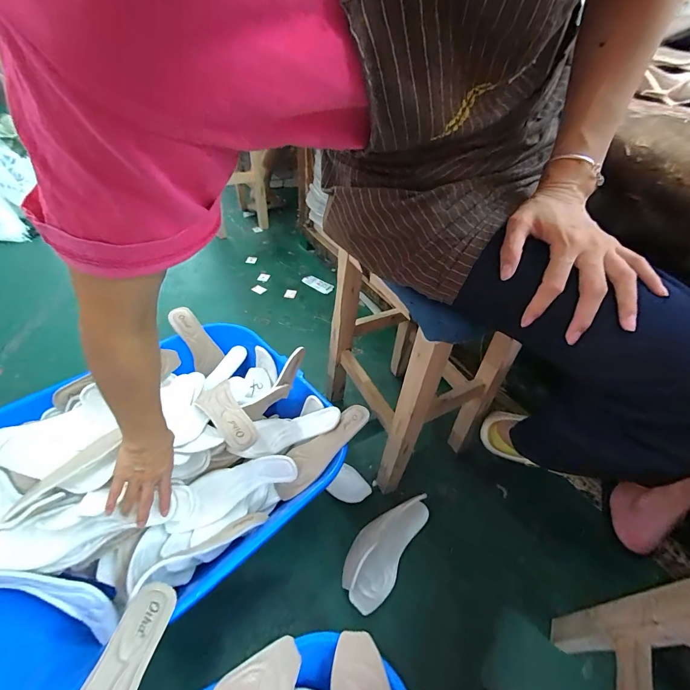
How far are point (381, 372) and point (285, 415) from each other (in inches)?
16.33

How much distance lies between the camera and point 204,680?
0.505 metres

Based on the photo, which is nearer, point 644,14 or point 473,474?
point 644,14

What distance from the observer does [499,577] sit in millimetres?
653

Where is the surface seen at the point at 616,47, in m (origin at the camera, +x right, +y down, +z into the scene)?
(0.231, -0.253, 0.287)

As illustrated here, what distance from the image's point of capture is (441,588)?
2.071 ft

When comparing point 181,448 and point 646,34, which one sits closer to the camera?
point 646,34

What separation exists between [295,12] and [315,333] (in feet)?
3.230

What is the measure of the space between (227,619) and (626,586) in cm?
73.8

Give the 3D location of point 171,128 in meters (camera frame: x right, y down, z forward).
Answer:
(-0.085, -0.106, 0.165)

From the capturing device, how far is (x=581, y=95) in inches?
12.30

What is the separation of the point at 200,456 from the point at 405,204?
0.535m

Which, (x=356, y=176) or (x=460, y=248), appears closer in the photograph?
(x=460, y=248)

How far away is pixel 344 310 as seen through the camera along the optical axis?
0.714 metres

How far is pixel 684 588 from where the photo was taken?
1.287 feet

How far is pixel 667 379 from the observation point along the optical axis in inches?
11.97

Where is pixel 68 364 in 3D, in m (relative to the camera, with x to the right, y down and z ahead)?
(-0.843, 0.058, 1.028)

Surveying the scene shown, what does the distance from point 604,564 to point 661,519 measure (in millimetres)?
178

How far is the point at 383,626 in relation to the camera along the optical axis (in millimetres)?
570

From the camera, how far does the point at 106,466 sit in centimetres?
56.0

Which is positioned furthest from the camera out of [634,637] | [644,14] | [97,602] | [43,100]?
[97,602]

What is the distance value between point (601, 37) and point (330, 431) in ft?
2.058

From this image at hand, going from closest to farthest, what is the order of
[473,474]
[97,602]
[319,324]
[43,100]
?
[43,100] → [97,602] → [473,474] → [319,324]
